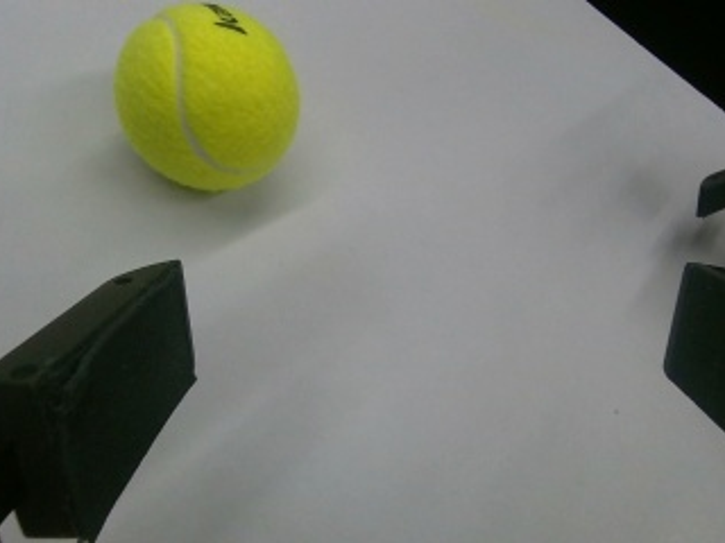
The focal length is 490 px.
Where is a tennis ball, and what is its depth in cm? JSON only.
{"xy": [207, 96], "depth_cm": 15.8}
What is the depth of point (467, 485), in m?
0.178
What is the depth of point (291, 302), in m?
0.191
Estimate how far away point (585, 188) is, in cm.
29.9
